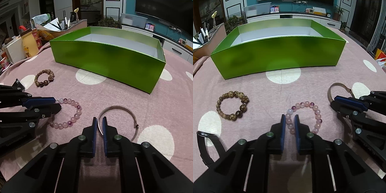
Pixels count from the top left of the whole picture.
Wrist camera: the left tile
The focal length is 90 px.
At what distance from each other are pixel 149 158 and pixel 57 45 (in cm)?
26.8

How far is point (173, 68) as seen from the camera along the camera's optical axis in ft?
0.740

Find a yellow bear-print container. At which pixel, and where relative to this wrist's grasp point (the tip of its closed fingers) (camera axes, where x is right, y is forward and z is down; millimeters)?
(29, 43), offset (-303, 141, -271)

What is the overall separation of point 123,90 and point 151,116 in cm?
7.0

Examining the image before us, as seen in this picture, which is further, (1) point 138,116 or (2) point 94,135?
(1) point 138,116

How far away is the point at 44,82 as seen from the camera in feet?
0.599

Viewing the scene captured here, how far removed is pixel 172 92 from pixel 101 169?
214 mm

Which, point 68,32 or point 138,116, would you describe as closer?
point 138,116

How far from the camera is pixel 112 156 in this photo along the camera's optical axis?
65 mm

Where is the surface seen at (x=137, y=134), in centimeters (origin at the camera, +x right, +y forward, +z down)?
(5.9, 11.5, 5.5)

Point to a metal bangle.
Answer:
[124,109]

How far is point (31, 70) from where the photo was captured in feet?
0.787

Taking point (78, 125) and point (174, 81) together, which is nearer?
point (78, 125)

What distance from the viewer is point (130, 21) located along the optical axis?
116.1 centimetres

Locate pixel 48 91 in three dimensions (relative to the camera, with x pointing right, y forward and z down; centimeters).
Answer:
(-10.3, 17.4, -1.0)

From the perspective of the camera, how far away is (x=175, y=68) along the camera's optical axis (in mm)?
228

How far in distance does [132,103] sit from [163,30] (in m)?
2.095

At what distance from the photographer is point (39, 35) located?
341 millimetres

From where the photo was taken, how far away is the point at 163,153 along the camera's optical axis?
0.088 meters
